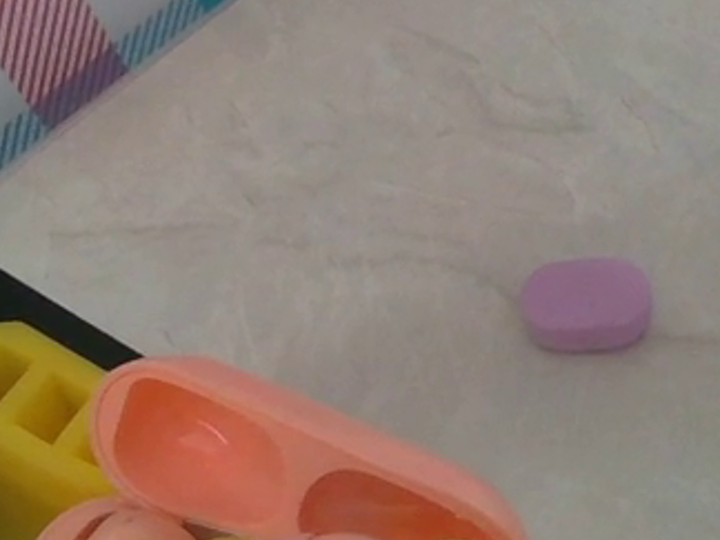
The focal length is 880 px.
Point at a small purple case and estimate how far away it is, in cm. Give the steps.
Position in the image: (581, 305)
Edges: (521, 305), (650, 305)
Size in the image = 650 − 521 = 129 px
Physical size ≈ 5.7 cm
Distance = focal length × physical size ÷ size in the image = 880 × 5.7 ÷ 129 = 38.9 cm
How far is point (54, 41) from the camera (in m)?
0.70
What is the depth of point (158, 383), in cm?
11.2
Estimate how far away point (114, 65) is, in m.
0.75
